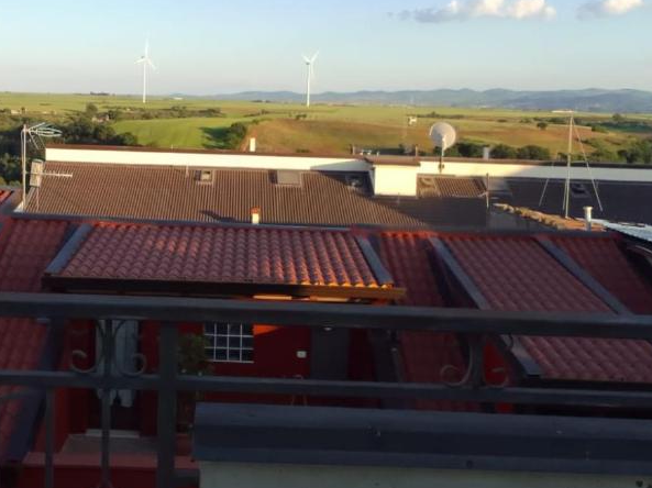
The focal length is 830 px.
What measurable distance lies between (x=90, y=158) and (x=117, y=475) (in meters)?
28.3

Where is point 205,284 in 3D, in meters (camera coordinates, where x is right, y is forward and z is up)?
(-1.22, 8.30, -0.40)

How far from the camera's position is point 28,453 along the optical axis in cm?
669

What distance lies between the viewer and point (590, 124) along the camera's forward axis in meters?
78.8

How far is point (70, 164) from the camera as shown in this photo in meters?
30.9

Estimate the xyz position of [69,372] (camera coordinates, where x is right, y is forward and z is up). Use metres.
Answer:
(-0.63, 2.02, -0.32)

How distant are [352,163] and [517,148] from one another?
2673cm

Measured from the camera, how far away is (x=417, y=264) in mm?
10304

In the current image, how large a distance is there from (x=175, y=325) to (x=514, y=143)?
61.6 metres

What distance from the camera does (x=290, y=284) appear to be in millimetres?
8359

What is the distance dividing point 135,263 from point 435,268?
11.8ft

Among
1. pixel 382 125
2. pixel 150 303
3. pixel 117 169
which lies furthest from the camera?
pixel 382 125

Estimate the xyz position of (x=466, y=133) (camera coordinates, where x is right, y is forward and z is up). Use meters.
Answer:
(10.87, 65.49, 8.64)

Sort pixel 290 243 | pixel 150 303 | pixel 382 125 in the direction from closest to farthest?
1. pixel 150 303
2. pixel 290 243
3. pixel 382 125

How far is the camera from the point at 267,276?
28.0ft

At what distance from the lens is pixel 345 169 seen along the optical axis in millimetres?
32822

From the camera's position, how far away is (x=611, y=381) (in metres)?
7.26

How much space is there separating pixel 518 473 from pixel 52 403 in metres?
1.14

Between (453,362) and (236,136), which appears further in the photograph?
(236,136)

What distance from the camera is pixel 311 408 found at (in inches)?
82.6

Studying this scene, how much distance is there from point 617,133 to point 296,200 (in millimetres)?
50466

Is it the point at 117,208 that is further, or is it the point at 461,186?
the point at 461,186

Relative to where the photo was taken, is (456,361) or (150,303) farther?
(456,361)
